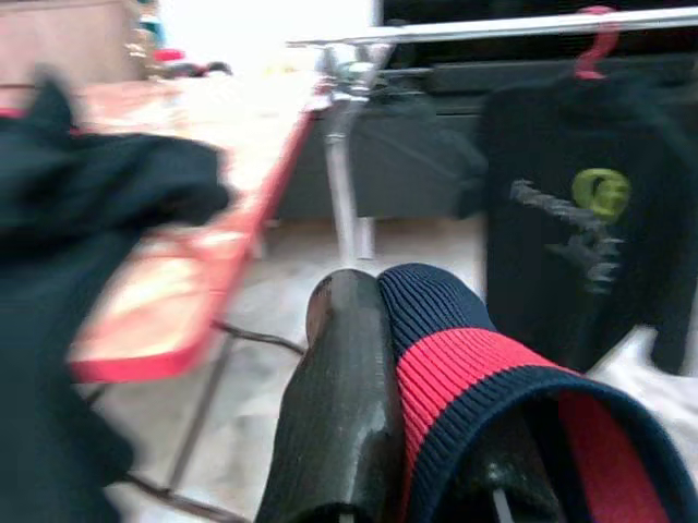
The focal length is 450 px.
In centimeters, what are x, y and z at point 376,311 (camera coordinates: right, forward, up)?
(0.4, 7.6, -0.9)

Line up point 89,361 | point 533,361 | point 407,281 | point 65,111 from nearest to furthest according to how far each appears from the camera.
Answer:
point 533,361, point 407,281, point 89,361, point 65,111

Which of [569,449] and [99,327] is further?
[99,327]

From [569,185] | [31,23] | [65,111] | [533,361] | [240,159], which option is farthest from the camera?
[31,23]

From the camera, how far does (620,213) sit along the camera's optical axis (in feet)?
2.00

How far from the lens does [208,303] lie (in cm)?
28.2

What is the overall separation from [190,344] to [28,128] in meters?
0.19

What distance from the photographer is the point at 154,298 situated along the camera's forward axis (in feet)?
0.93

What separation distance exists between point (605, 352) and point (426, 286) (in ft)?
2.54

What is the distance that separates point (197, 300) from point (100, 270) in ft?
0.24

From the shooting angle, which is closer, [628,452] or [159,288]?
[628,452]

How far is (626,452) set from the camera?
63 millimetres

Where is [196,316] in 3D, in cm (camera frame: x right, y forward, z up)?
(-9.6, 27.0, -3.5)

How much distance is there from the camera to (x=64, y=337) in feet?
0.82

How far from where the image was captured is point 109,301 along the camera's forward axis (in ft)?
0.92

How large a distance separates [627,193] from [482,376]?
649 millimetres

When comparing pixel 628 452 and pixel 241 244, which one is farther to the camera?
pixel 241 244

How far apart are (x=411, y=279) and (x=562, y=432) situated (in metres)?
0.04

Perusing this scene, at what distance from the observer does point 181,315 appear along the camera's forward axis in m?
0.27

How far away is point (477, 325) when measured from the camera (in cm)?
7.1

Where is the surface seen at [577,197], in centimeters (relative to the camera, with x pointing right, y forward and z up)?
(33.2, 65.3, 9.2)

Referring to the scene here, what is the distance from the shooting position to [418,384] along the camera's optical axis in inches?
2.45

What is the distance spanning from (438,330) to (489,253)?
2.709 feet
